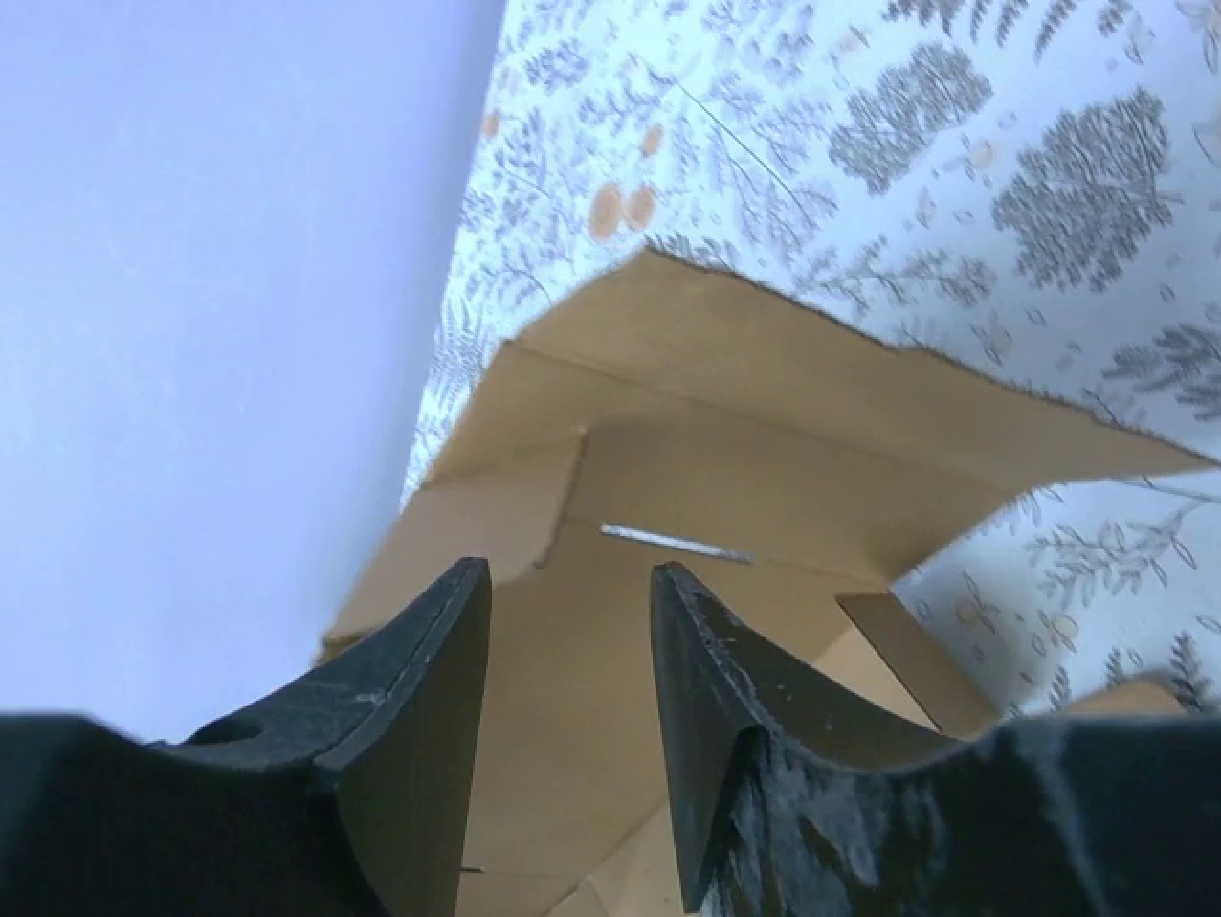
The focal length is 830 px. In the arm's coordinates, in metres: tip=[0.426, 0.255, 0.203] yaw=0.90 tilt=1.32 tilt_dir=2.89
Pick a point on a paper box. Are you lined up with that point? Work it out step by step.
Paper box: pixel (688, 412)
Going straight down, the gripper lands at: (1123, 594)
Error right in the image ≈ -0.026 m
Error up in the image ≈ 0.044 m
Image right, in the arm's axes = (cos(yaw), sin(yaw)) = (cos(0.90), sin(0.90)) = (0.622, 0.783)
Image up, in the arm's axes = (-sin(yaw), cos(yaw)) = (-0.783, 0.622)
Move = error right · image right + error up · image up = -0.026 · (0.622, 0.783) + 0.044 · (-0.783, 0.622) = (-0.051, 0.007) m
Goal = tip + move = (0.426, 0.255) + (-0.051, 0.007) = (0.375, 0.262) m
Distance to move = √((-0.051)² + 0.007²) = 0.051 m
Lined up (within 0.02 m)? 0.051 ≥ 0.02, so no
